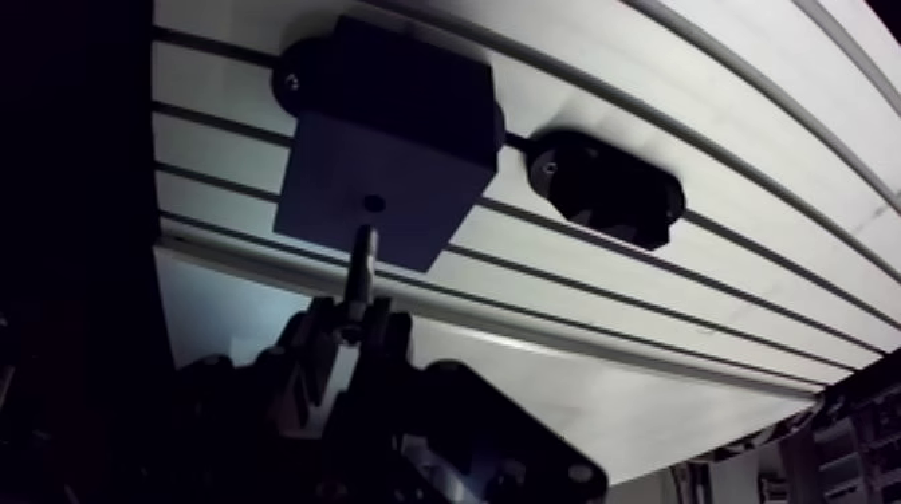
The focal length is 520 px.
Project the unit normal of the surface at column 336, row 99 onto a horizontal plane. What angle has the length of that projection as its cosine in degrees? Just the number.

0

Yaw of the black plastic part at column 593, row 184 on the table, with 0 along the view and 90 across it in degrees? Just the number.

84

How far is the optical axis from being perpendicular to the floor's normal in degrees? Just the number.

37

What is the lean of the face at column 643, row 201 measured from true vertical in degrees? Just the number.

15

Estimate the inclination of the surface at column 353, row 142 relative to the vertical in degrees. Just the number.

89

